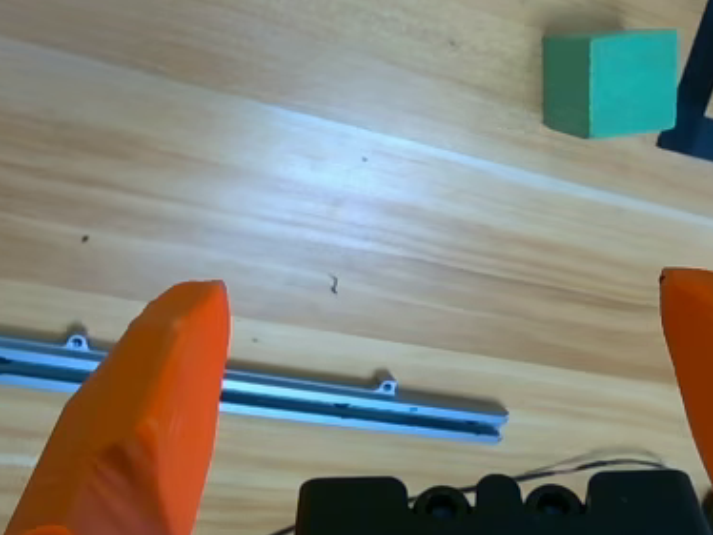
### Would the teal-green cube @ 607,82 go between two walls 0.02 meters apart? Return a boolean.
False

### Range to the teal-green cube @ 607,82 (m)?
Approximately 0.295 meters

